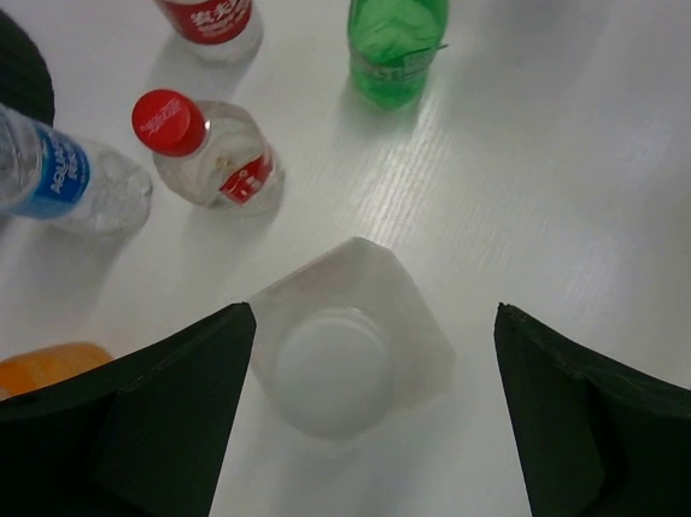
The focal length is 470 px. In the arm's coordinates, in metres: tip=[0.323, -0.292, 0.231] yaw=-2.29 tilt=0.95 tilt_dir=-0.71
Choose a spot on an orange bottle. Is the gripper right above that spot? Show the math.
Orange bottle: at (39, 369)
Going straight down, the gripper lands at: (384, 302)
Gap right in the image ≈ -0.219 m
Gap up in the image ≈ -0.040 m
Image right, in the arm's axes = (cos(yaw), sin(yaw)) = (cos(-2.29), sin(-2.29)) = (-0.659, -0.752)
Image up, in the arm's axes = (-sin(yaw), cos(yaw)) = (0.752, -0.659)
Move = gap right × image right + gap up × image up = -0.219 × (-0.659, -0.752) + (-0.040) × (0.752, -0.659) = (0.114, 0.191) m
New position = tip + move = (0.323, -0.292) + (0.114, 0.191) = (0.437, -0.101) m
Length of the move = √(0.114² + 0.191²) = 0.222 m
Lined up (within 0.02 m)? 0.222 ≥ 0.02, so no
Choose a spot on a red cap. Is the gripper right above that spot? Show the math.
Red cap: at (167, 119)
Going straight down, the gripper lands at: (384, 302)
Gap right in the image ≈ -0.095 m
Gap up in the image ≈ 0.087 m
Image right, in the arm's axes = (cos(yaw), sin(yaw)) = (cos(-2.29), sin(-2.29)) = (-0.659, -0.752)
Image up, in the arm's axes = (-sin(yaw), cos(yaw)) = (0.752, -0.659)
Move = gap right × image right + gap up × image up = -0.095 × (-0.659, -0.752) + 0.087 × (0.752, -0.659) = (0.128, 0.014) m
New position = tip + move = (0.323, -0.292) + (0.128, 0.014) = (0.451, -0.278) m
Length of the move = √(0.128² + 0.014²) = 0.129 m
Lined up (within 0.02 m)? 0.129 ≥ 0.02, so no
